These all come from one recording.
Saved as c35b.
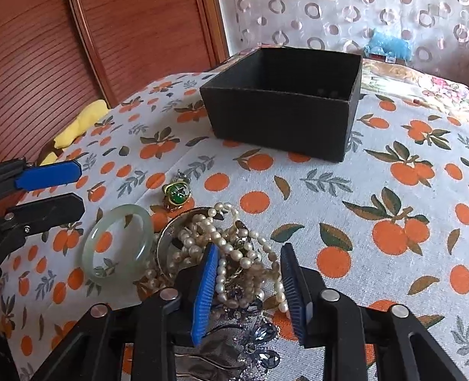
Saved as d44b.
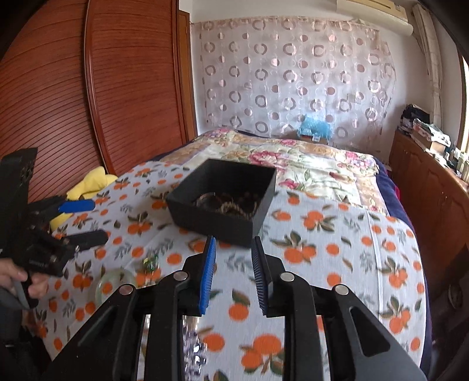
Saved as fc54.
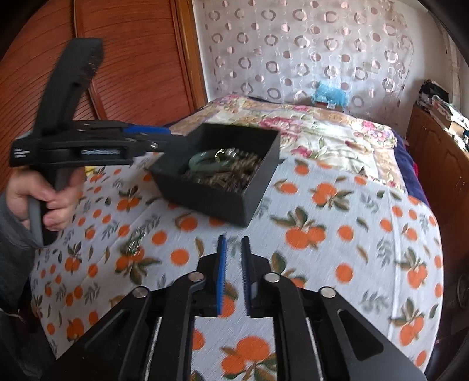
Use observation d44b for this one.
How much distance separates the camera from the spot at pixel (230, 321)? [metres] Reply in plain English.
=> From the lens, the spot at pixel (230, 321) is about 0.155 m away.
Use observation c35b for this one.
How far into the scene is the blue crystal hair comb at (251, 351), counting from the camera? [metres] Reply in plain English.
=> The depth at the blue crystal hair comb at (251, 351) is 0.092 m.
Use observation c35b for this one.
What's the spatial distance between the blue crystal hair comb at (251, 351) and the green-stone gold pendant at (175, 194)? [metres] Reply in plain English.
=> The green-stone gold pendant at (175, 194) lies at a distance from the blue crystal hair comb at (251, 351) of about 0.123 m.
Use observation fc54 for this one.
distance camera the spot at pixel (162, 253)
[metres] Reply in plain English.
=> The camera is separated from the spot at pixel (162, 253) by 0.184 m.
